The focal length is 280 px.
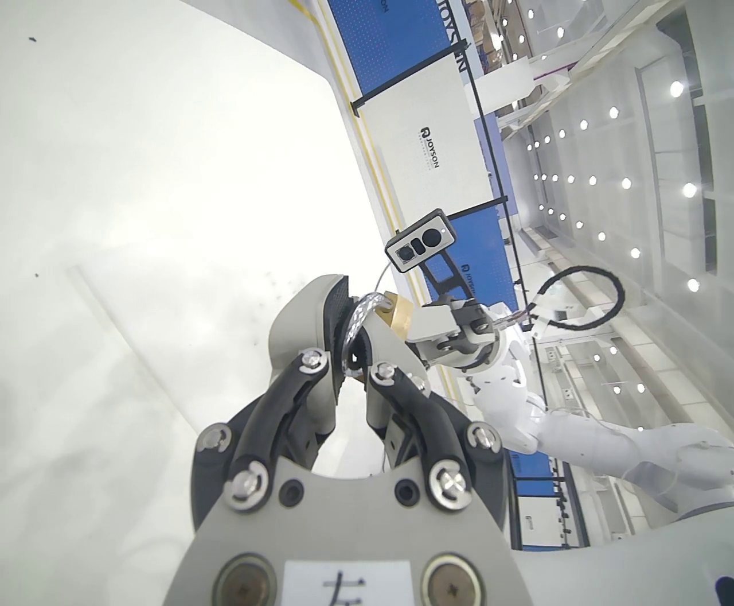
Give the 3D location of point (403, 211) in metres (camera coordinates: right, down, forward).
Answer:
(0.530, -1.033, 3.086)

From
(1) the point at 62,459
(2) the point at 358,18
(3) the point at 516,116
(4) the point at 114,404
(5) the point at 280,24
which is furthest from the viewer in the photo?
(3) the point at 516,116

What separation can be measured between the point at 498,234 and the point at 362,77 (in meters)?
2.064

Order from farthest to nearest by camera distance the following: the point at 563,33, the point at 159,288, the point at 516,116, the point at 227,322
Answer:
the point at 516,116 > the point at 563,33 > the point at 227,322 > the point at 159,288

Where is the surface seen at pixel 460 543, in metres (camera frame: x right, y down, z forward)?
(0.021, 0.048, 0.052)

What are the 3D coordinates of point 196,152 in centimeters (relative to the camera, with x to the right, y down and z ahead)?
(-15.9, -14.9, 26.5)

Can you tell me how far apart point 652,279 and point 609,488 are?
363.5cm

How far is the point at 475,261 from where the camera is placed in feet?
9.931

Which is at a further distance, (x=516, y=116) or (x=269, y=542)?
(x=516, y=116)

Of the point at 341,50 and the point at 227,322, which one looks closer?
the point at 227,322

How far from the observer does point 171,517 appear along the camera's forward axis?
0.191m

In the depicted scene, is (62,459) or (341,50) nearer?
(62,459)

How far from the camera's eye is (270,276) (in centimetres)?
32.4

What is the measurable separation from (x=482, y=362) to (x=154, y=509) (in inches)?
12.48

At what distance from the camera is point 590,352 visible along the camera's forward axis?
5236 mm

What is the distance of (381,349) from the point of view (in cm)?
10.8

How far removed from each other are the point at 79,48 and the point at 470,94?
304.7 centimetres

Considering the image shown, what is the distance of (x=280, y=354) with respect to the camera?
0.101 m

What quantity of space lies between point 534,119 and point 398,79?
5.340 meters

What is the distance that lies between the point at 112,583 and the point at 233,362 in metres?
0.168

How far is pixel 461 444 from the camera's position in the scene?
0.076 m

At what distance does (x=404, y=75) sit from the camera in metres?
2.451

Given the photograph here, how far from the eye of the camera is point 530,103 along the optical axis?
5421mm
